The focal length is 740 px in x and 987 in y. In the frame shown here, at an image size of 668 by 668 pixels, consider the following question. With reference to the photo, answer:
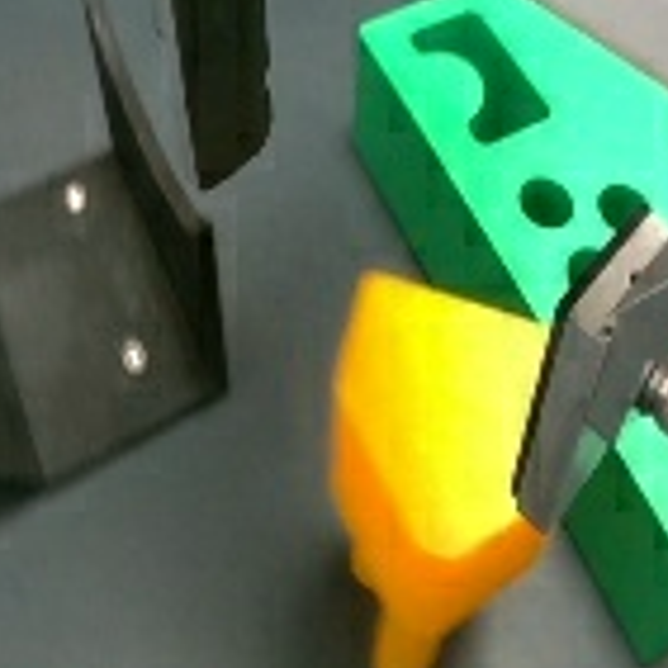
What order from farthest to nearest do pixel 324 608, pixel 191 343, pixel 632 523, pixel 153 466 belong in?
pixel 191 343 → pixel 153 466 → pixel 324 608 → pixel 632 523

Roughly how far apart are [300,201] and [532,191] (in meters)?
0.11

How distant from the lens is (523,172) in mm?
301

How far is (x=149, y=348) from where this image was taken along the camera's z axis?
30.7 cm

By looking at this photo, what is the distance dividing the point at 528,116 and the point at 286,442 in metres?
0.15

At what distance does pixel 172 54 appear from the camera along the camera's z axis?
5.94 inches

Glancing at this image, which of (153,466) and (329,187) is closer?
(153,466)

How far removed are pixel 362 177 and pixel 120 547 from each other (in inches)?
6.98

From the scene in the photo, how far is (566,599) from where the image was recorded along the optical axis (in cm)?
26.9

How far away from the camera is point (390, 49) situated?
335 millimetres

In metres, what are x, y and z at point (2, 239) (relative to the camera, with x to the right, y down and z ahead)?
(-0.147, -0.031, 0.332)

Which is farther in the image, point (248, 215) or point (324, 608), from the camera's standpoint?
point (248, 215)

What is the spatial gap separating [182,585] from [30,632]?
5.4cm

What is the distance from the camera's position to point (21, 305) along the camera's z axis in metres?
0.32

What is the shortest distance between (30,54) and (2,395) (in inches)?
6.89

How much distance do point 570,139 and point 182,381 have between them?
176 mm

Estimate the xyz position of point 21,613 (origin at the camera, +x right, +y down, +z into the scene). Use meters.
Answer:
(-0.112, 0.075, 0.258)

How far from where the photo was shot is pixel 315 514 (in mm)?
282

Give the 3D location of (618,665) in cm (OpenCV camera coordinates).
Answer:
(10.3, 9.0, 25.8)

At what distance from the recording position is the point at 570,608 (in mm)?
267

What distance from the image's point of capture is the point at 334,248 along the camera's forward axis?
0.34 metres

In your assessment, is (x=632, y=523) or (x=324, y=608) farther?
(x=324, y=608)

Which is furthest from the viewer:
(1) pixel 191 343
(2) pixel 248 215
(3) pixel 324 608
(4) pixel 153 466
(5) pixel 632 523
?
(2) pixel 248 215
